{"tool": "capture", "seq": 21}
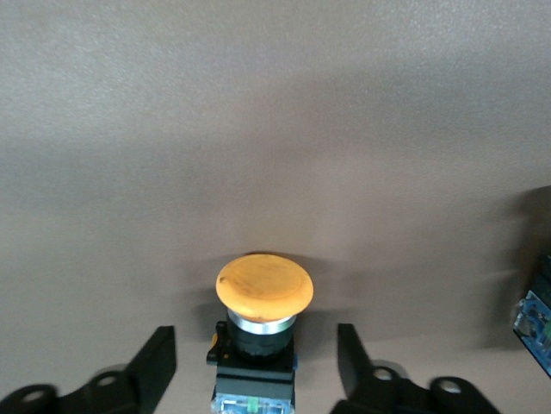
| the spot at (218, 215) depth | 5.6 inches |
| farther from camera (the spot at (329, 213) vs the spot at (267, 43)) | The spot at (329, 213) |
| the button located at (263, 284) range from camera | 5.0 inches |
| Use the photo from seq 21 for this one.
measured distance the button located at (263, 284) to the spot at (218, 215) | 1.4 inches |
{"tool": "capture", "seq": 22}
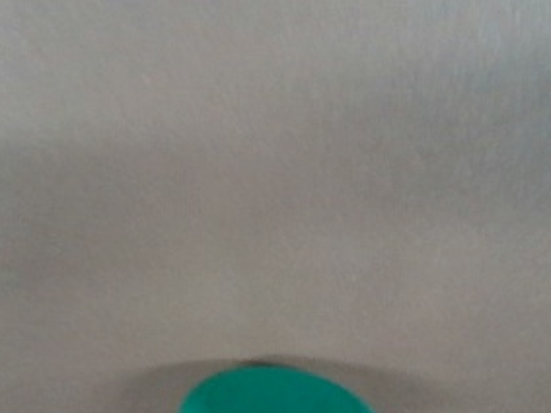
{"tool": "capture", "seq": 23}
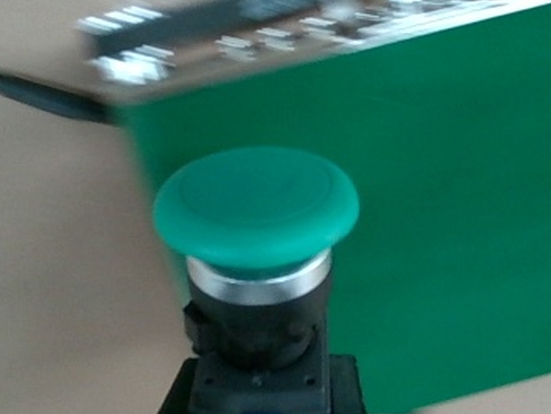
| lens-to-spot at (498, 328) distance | 9.3 inches |
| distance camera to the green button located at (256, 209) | 4.9 inches |
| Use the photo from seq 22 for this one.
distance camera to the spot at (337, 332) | 6.3 inches |
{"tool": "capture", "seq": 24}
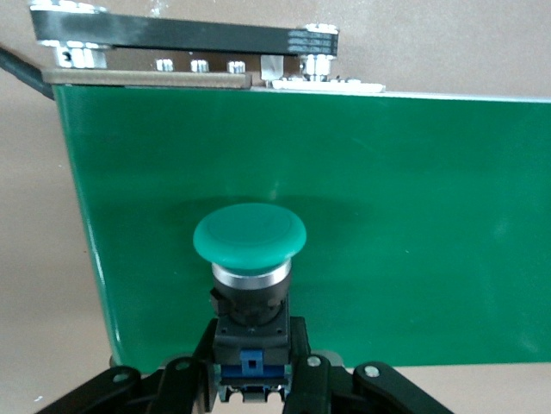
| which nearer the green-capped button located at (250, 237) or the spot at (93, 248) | The green-capped button located at (250, 237) |
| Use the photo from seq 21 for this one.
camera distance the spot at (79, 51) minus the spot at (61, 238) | -1.0 inches |
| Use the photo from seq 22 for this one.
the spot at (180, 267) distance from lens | 6.2 inches |
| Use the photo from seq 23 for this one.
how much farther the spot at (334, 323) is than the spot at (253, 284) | 4.5 inches |
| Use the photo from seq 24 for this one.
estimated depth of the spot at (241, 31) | 5.5 inches |
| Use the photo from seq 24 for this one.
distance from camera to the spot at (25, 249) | 8.9 inches |
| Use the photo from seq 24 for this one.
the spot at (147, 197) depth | 5.8 inches |
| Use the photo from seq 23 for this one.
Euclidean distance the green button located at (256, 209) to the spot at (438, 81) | 4.2 inches |
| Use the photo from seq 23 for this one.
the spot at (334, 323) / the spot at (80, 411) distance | 6.5 inches |
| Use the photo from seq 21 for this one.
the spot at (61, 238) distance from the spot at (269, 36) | 4.8 inches |
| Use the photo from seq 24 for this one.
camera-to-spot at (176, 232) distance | 6.1 inches |
